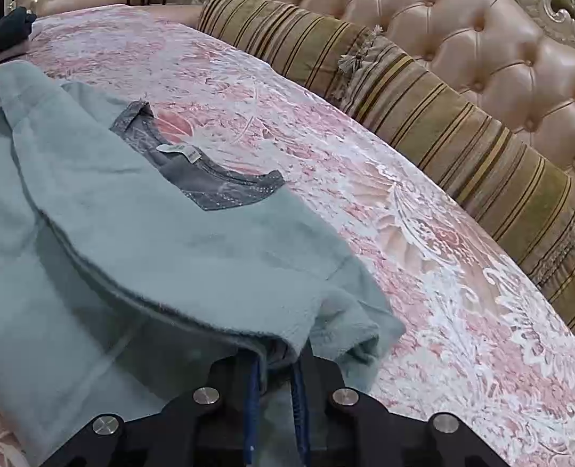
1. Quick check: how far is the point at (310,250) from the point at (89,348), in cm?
13.6 centimetres
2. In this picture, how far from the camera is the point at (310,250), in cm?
20.2 centimetres
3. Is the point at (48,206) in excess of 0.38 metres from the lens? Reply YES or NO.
NO
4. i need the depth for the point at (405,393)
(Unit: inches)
6.4 inches
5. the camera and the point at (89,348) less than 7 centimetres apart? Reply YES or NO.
NO
